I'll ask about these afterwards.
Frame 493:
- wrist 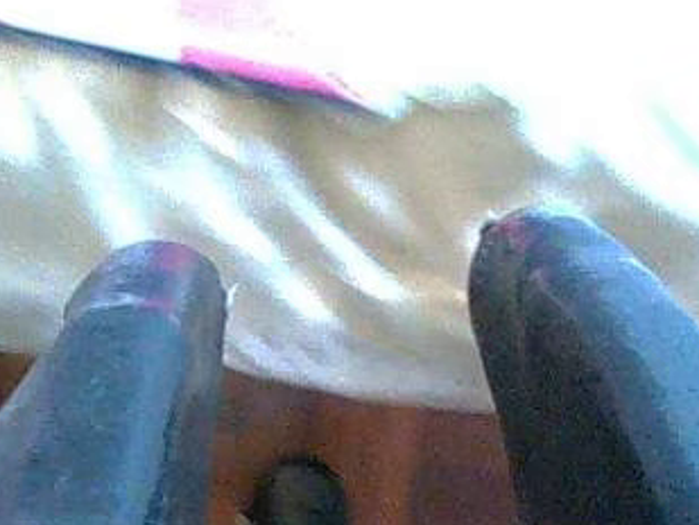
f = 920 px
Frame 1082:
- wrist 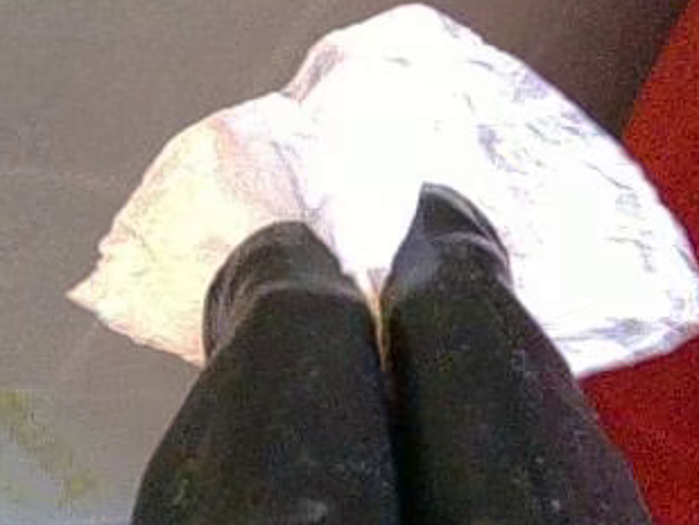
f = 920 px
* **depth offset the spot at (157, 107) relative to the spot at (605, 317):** 12.5 cm
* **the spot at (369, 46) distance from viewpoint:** 11.1 cm
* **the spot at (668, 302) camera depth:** 12.1 cm
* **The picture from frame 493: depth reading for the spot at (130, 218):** 25.8 cm
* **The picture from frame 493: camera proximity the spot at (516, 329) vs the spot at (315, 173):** the spot at (516, 329)
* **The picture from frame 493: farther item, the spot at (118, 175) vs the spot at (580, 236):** the spot at (118, 175)
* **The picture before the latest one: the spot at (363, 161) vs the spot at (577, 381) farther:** the spot at (363, 161)
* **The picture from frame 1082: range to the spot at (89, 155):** 24.5 cm
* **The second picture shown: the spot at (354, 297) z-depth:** 7.3 cm
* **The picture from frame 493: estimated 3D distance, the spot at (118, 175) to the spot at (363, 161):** 6.8 cm
